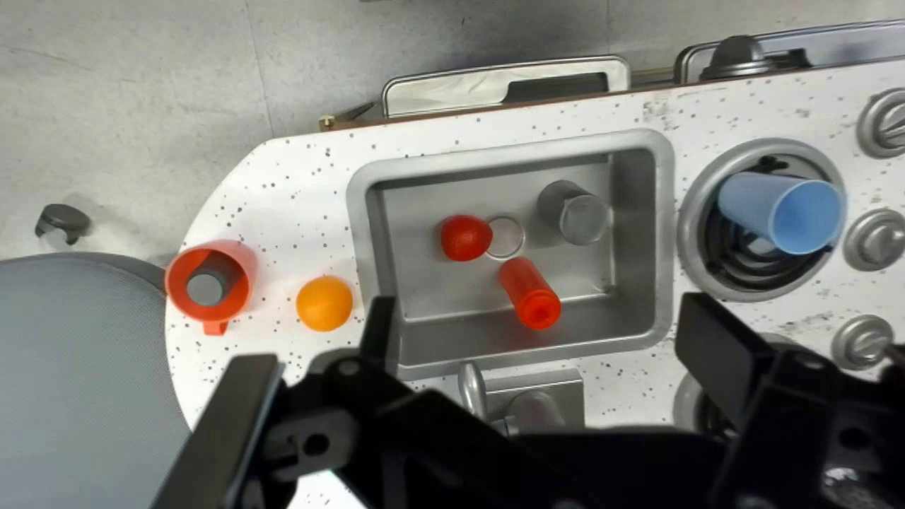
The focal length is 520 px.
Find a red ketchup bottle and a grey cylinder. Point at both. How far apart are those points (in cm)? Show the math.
Red ketchup bottle: pixel (523, 283), depth: about 40.7 cm
Grey cylinder: pixel (580, 216), depth: about 41.1 cm
Offset across the image: about 7.0 cm
Depth offset = 41.1 - 40.7 = 0.4 cm
Distance = sqrt(offset across the image^2 + depth offset^2) = sqrt(7.0^2 + 0.4^2) = 7.0 cm
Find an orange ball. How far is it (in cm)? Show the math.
Location: (325, 304)
Edges: (299, 317), (350, 291)
Span in pixels = sqrt((350 - 299)^2 + (317 - 291)^2) = 57 px
Actual span: about 4.2 cm
Distance from the camera = focal length * actual span / span in pixels = 520 * 4.2 / 57 = 38.3 cm
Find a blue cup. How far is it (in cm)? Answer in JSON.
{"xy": [764, 201], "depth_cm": 32.4}
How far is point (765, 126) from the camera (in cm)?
38.5
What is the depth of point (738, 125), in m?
0.38
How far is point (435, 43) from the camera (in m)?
0.89
